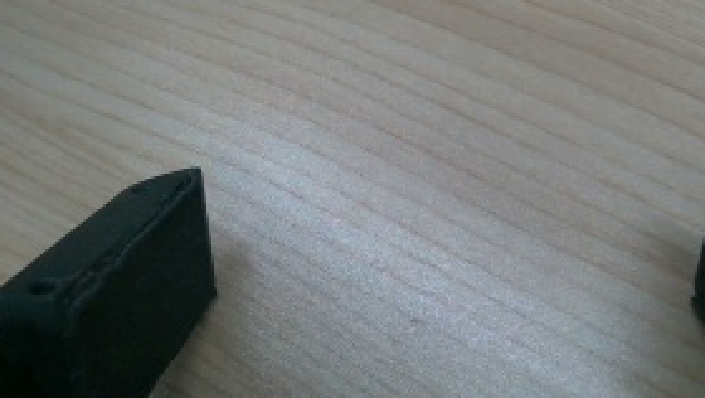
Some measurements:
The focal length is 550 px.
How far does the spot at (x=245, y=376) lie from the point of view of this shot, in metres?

0.096

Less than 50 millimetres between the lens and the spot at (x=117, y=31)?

Nope.

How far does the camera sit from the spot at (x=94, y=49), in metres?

0.127

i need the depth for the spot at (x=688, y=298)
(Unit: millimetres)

92

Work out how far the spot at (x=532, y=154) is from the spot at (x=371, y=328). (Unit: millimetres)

46

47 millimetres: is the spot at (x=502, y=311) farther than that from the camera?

Yep.

